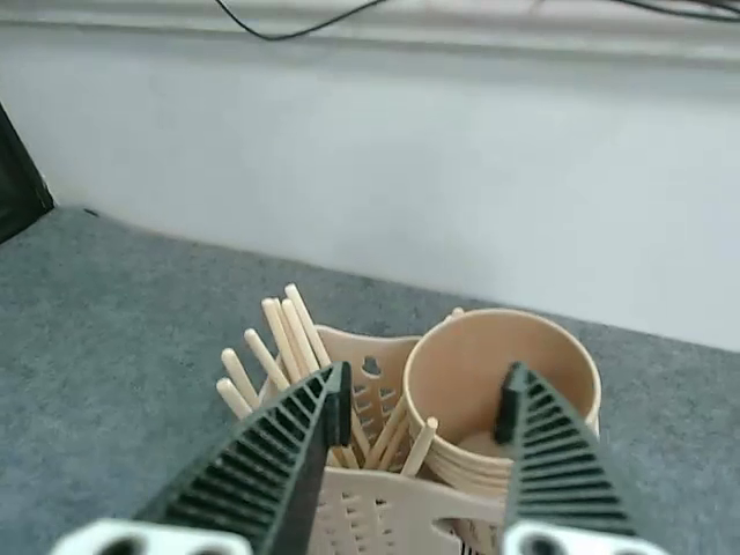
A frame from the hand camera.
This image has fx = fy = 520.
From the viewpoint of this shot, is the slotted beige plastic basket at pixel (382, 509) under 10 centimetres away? no
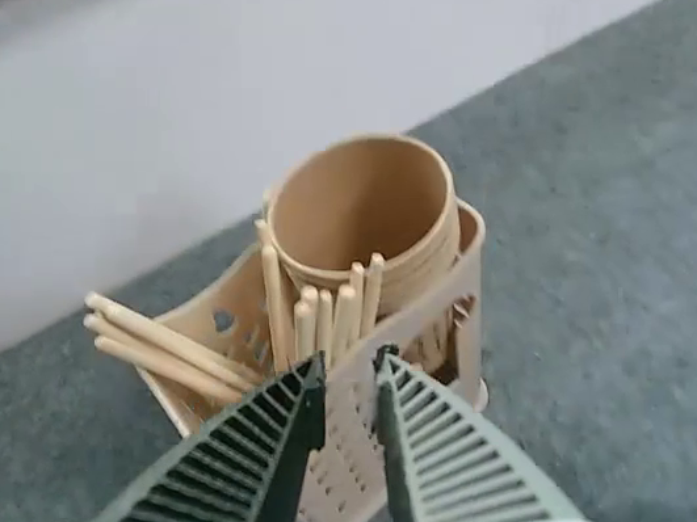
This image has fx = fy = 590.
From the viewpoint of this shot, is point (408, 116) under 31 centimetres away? no
